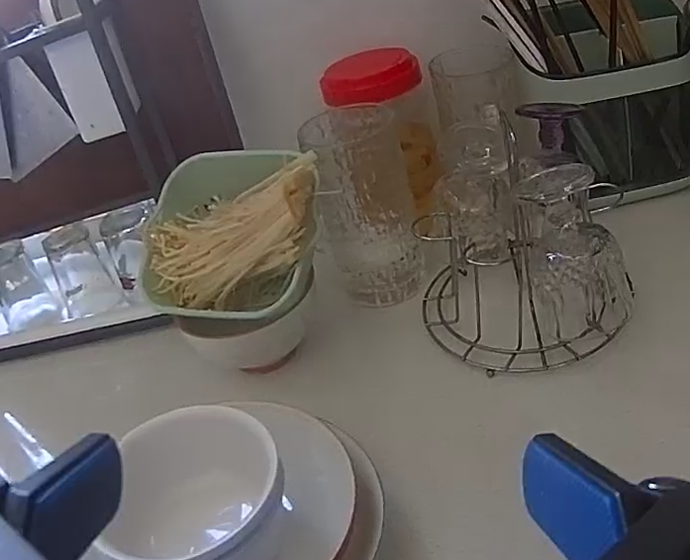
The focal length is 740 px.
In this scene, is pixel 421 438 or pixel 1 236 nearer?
pixel 421 438

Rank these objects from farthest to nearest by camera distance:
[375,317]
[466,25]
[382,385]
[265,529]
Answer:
[466,25], [375,317], [382,385], [265,529]

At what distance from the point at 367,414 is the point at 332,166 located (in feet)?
0.66

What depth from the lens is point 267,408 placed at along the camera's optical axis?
47.5cm

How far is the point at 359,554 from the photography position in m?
0.38

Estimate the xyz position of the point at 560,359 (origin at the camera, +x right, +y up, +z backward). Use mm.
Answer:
(157, -58, -516)

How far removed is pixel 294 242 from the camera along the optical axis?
0.50 metres

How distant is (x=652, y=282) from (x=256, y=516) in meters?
0.38

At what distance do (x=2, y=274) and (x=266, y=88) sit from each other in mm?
335

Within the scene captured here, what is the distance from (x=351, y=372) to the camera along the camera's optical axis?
1.844 ft

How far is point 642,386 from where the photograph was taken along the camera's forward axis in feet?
1.56

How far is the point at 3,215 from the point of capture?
0.69m

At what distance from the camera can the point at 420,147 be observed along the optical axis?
0.62 m

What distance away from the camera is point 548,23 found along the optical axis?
1.911 feet

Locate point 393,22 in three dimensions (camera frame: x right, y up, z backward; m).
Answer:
(0.047, 0.247, -0.671)

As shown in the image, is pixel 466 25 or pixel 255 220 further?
pixel 466 25

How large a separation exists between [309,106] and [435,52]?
13.6 cm

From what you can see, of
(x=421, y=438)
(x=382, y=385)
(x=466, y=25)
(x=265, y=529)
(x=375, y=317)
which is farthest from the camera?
(x=466, y=25)

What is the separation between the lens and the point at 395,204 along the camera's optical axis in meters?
0.59

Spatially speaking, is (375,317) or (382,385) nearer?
(382,385)

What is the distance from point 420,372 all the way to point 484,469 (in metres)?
0.11

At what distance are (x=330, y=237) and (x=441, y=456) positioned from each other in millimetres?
215

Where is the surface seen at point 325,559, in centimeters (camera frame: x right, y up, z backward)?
(-1.0, -14.7, -36.7)
